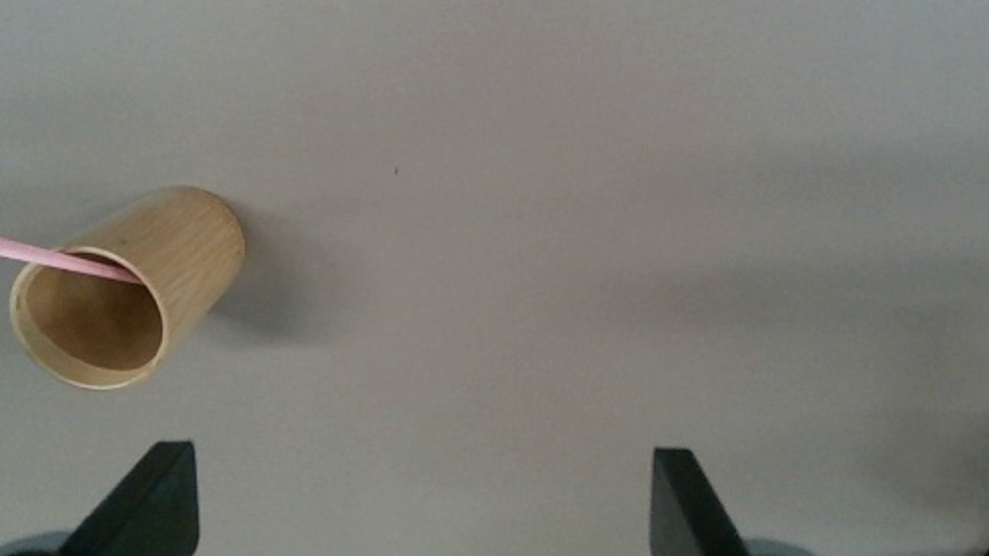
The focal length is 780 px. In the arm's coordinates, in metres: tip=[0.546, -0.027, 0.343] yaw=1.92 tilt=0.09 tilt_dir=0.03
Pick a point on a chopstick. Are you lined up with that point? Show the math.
Chopstick: at (7, 245)
Spot straight below the gripper: (475, 168)
Error right in the image ≈ -0.210 m
Error up in the image ≈ -0.006 m
Image right, in the arm's axes = (cos(yaw), sin(yaw)) = (cos(1.92), sin(1.92)) = (-0.342, 0.940)
Image up, in the arm's axes = (-sin(yaw), cos(yaw)) = (-0.940, -0.342)
Move = error right * image right + error up * image up = -0.210 * (-0.342, 0.940) + (-0.006) * (-0.940, -0.342) = (0.077, -0.195) m
Goal = tip + move = (0.546, -0.027) + (0.077, -0.195) = (0.623, -0.222) m
Distance to move = sqrt(0.077^2 + (-0.195)^2) = 0.210 m
Lined up (within 0.02 m)? 0.210 >= 0.02, so no
